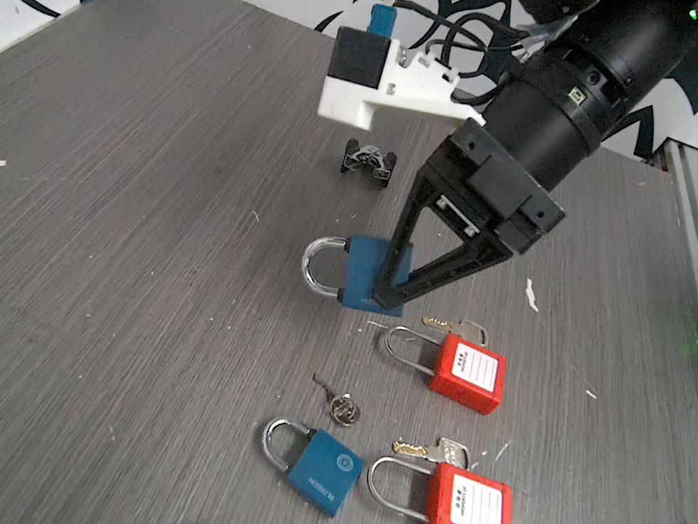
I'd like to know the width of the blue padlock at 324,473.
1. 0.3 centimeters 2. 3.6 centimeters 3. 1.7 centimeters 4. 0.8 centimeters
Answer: 2
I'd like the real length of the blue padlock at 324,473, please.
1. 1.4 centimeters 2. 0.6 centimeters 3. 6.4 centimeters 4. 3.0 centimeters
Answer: 3
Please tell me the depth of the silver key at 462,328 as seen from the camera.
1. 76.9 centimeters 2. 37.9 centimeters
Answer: 2
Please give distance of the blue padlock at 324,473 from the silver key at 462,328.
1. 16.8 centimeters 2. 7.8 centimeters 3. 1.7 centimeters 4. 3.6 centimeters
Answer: 1
